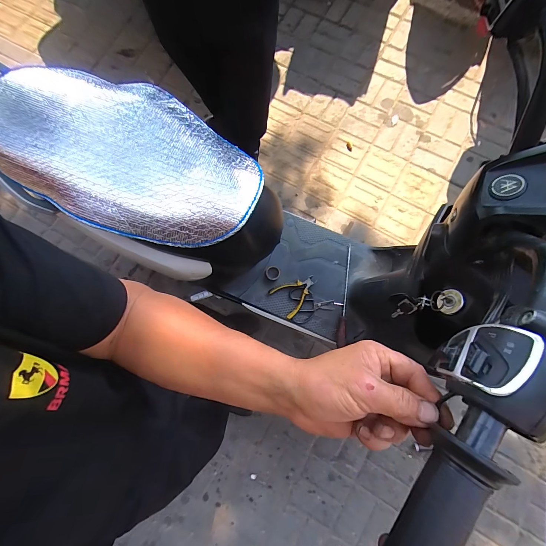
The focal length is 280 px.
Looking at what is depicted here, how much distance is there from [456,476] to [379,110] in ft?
5.292

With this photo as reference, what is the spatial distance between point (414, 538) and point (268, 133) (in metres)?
1.510

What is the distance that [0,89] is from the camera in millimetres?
548

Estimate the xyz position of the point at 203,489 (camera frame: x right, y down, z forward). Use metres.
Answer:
(-0.275, 0.856, 1.090)

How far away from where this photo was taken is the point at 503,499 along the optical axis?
3.369 feet

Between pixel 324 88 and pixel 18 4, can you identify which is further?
pixel 18 4

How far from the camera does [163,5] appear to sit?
643mm

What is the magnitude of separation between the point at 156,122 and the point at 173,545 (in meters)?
1.424

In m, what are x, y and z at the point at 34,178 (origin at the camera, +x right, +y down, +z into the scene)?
(-0.468, -0.186, 0.541)

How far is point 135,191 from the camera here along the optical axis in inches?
21.60

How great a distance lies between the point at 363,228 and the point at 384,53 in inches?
38.63

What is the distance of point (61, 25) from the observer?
1543 millimetres

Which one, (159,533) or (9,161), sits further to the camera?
(159,533)

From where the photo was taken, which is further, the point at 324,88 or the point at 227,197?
the point at 324,88

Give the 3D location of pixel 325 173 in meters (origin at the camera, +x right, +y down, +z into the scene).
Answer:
(0.256, -0.487, 1.352)

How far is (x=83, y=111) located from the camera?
555mm

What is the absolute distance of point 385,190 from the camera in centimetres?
132.8

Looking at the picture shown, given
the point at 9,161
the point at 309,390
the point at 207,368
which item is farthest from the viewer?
the point at 9,161

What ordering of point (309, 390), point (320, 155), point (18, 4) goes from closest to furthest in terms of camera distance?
point (309, 390) < point (320, 155) < point (18, 4)

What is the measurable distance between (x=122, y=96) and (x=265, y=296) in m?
0.609

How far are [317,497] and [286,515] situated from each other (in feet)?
0.435

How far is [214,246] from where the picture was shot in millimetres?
569

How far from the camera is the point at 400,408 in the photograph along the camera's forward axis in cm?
20.3
